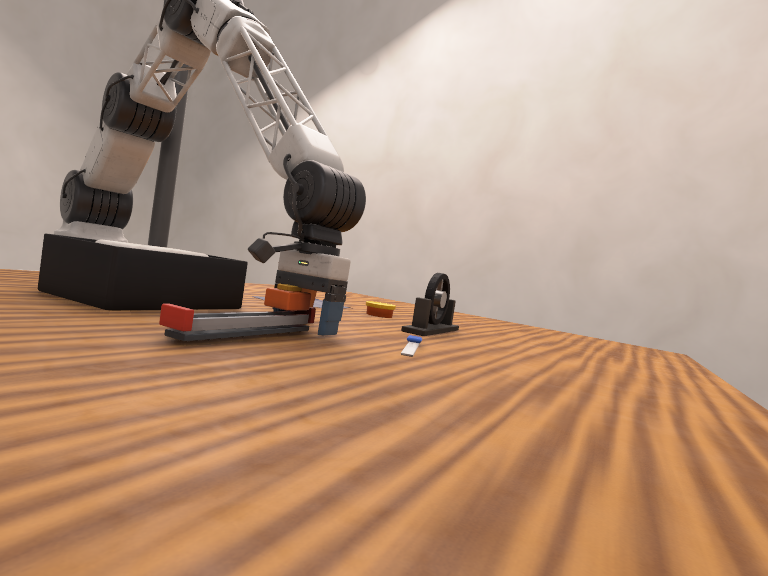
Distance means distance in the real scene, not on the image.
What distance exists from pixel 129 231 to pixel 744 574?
370.6cm

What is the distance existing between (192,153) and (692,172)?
3143 millimetres

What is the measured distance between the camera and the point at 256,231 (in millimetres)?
3118

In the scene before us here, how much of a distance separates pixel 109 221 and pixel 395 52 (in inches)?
78.67

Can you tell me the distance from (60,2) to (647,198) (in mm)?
3399

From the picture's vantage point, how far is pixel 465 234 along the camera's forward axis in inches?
97.28

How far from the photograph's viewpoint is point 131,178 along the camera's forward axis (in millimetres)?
1275

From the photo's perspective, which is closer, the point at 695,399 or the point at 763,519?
the point at 763,519

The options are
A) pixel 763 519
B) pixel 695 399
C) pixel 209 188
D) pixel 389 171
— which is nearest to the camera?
pixel 763 519

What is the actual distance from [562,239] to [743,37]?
109.6 centimetres

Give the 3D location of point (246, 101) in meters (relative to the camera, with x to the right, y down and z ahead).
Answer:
(-0.234, -0.318, 0.784)

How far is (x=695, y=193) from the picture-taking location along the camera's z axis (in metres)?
2.016

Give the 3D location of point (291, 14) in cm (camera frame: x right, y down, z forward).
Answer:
(-61.1, -180.7, 304.4)

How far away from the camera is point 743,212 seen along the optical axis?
193.9 centimetres

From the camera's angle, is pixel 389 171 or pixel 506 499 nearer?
pixel 506 499

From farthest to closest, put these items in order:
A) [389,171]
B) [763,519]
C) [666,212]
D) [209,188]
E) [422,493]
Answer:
[209,188] > [389,171] > [666,212] > [763,519] > [422,493]

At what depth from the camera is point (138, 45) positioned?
3.146 meters

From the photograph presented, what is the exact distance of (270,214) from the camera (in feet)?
10.070

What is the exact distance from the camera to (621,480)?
307 millimetres

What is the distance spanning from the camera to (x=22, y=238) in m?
2.716

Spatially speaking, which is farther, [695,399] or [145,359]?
[695,399]

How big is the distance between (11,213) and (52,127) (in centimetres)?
56.8

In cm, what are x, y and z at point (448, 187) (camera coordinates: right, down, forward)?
(35.3, -55.0, 252.2)
